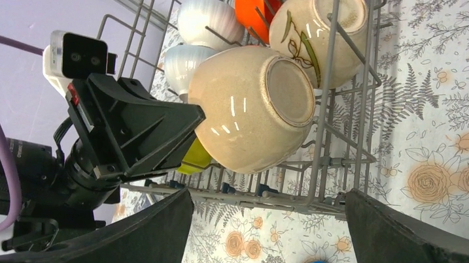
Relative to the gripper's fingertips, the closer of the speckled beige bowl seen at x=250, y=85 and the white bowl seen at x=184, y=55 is the speckled beige bowl.
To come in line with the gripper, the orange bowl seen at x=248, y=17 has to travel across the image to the right.
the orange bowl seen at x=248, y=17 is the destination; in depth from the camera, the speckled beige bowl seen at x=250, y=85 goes farther
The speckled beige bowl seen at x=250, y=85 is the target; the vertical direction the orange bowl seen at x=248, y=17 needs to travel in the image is down.
